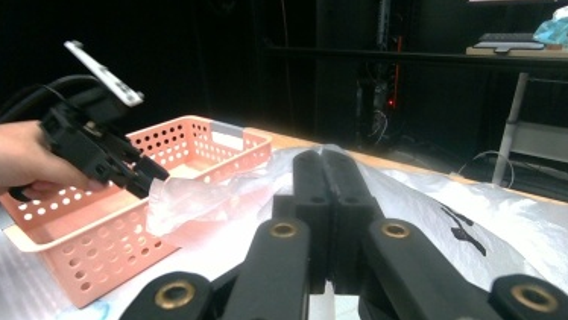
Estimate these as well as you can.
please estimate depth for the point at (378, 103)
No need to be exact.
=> Approx. 2.1 m
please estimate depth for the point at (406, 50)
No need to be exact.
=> Approx. 1.9 m
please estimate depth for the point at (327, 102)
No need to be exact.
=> Approx. 1.6 m
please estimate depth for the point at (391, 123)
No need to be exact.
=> Approx. 2.1 m
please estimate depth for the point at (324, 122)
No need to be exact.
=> Approx. 1.7 m
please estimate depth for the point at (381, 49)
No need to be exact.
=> Approx. 2.0 m
